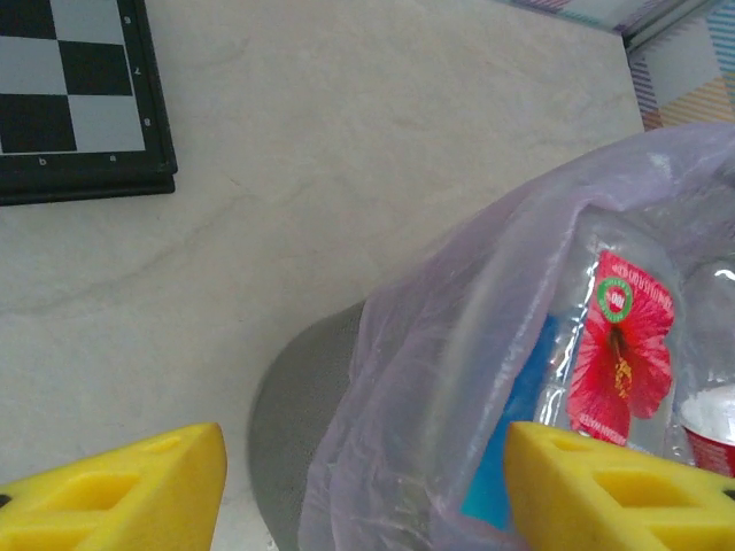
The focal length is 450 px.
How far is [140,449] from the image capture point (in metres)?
0.08

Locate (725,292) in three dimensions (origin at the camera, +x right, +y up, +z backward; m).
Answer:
(0.153, -0.006, -0.187)

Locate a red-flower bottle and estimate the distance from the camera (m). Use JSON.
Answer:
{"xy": [616, 344], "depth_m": 0.126}

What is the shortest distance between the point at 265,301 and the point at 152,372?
0.10 meters

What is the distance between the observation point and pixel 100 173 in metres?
0.30

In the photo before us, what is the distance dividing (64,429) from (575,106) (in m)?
0.65

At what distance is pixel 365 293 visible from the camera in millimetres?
405

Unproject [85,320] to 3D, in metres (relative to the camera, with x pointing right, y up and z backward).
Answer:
(-0.191, -0.030, -0.310)

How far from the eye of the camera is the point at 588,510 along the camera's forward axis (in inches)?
2.38

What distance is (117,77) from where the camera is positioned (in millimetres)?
311

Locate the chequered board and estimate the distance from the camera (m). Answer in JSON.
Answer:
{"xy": [68, 96], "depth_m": 0.295}

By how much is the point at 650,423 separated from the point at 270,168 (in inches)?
13.30

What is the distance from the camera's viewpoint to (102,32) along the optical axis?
0.31m

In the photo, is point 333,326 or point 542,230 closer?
point 542,230

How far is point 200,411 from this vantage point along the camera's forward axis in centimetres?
32.9

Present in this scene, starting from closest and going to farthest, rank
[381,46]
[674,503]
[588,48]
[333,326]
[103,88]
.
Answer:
[674,503]
[103,88]
[333,326]
[381,46]
[588,48]

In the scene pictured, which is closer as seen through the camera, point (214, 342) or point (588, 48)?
point (214, 342)

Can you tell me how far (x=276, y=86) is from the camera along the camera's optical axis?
408 mm

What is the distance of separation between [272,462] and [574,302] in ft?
0.94

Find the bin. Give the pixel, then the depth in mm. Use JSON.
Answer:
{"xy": [300, 424], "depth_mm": 357}
